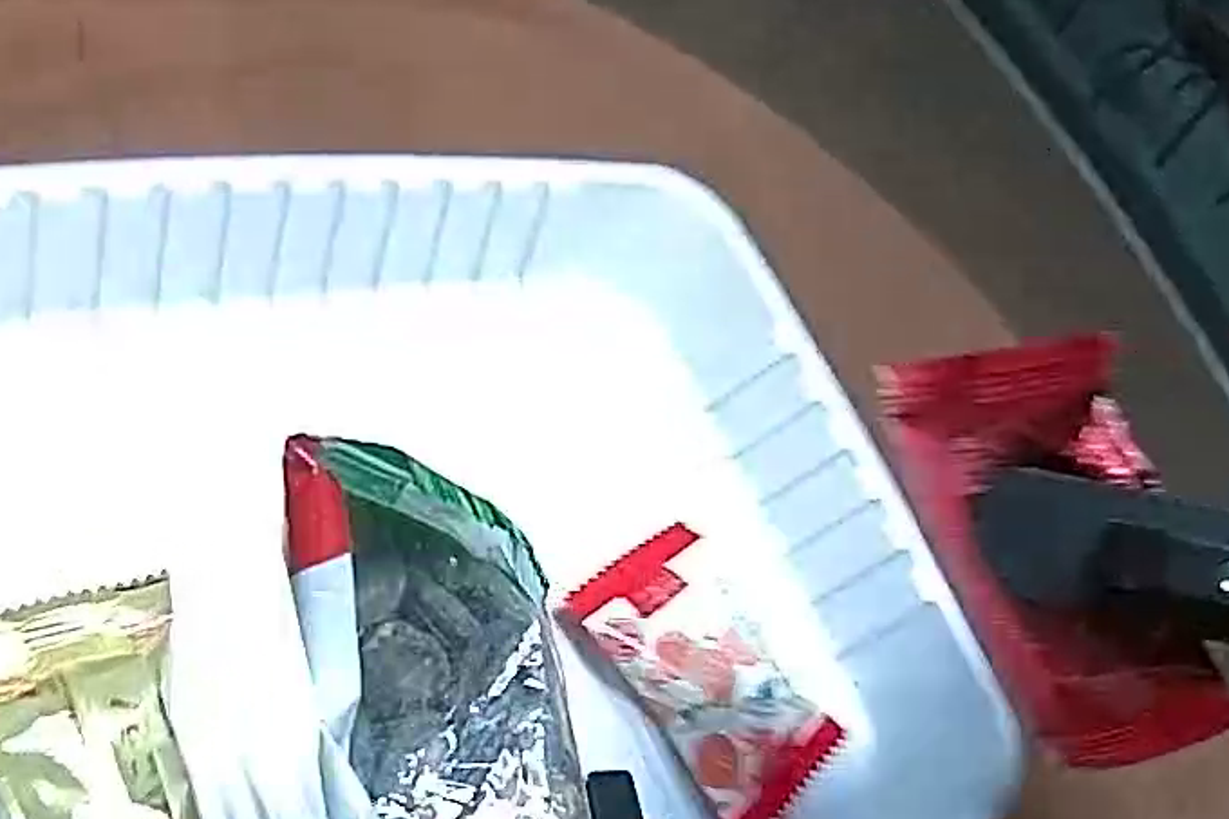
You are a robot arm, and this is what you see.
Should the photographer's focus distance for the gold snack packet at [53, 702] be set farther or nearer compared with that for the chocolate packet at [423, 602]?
farther
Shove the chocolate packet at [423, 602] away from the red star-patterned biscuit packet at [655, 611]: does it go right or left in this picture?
left
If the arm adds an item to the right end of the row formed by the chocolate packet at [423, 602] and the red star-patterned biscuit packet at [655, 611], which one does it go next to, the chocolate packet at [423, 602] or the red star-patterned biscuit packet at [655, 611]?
the red star-patterned biscuit packet
